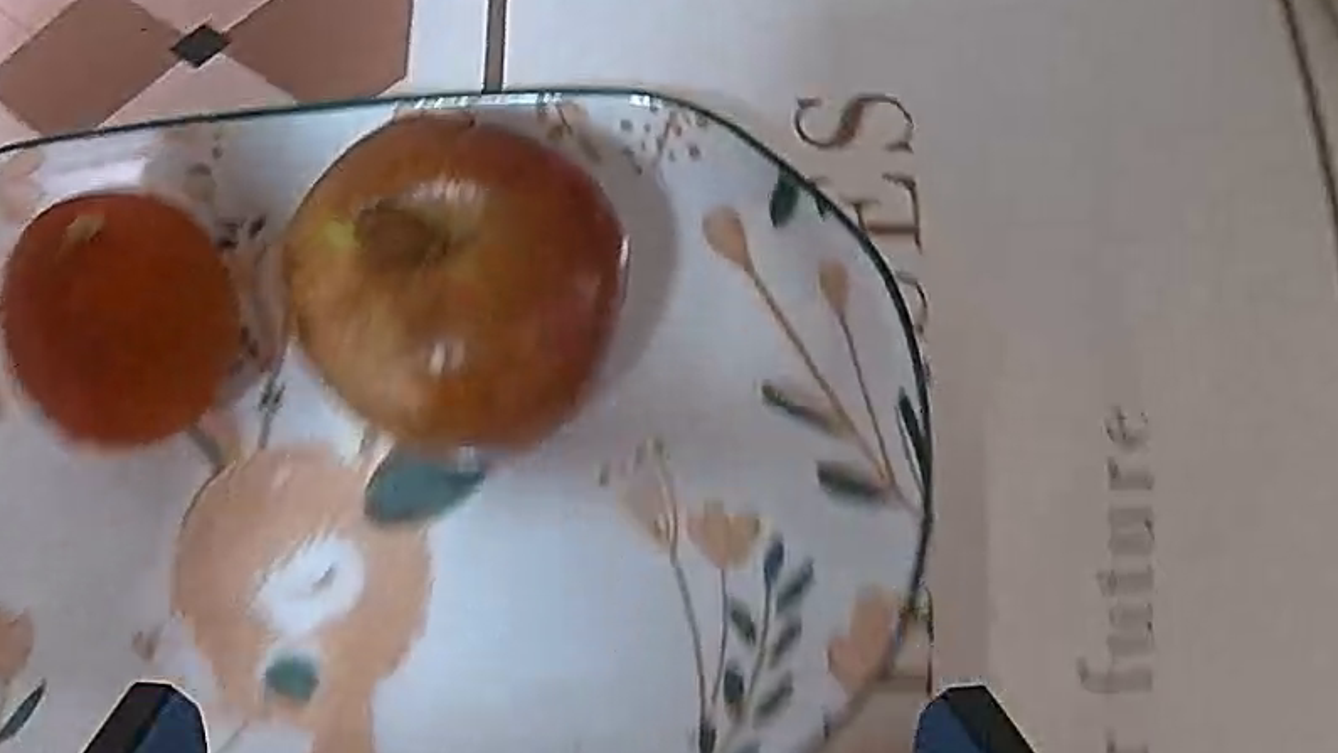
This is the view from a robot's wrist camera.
> if the fingers only open to 100 mm, is the apple too wide for them?
no
> To put the dark orange at (122,320) where the apple is, should it go right or left in the photo?
right
> Compared to the plate at (564,624), is the dark orange at (122,320) down or up on screen?
up
> in this photo, which way does the plate at (564,624) have to slide to end up at the dark orange at (122,320): right or left?
left
> The apple remains still. In the picture, must the plate at (564,624) travel down or up to get to it?
up
